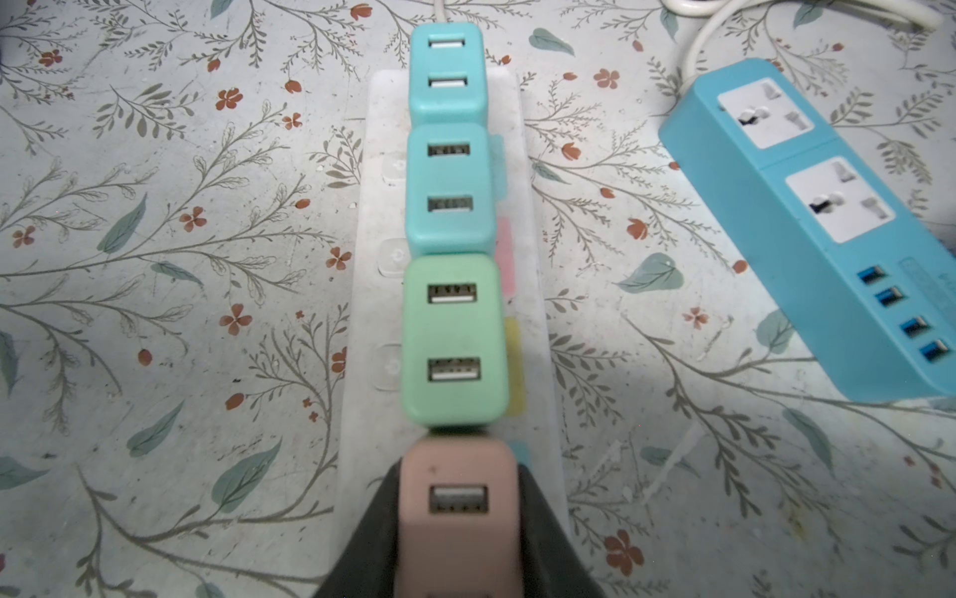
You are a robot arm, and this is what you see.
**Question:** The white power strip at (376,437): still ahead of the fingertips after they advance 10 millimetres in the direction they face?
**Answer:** Yes.

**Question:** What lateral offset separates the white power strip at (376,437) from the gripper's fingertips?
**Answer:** Left 1.1 inches.

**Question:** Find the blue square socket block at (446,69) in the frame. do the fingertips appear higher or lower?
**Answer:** Lower.

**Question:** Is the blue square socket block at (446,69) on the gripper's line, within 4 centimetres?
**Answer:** No.

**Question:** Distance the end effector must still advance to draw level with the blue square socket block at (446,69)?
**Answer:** 2.6 inches.

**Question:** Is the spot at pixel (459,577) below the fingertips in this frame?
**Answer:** Yes.

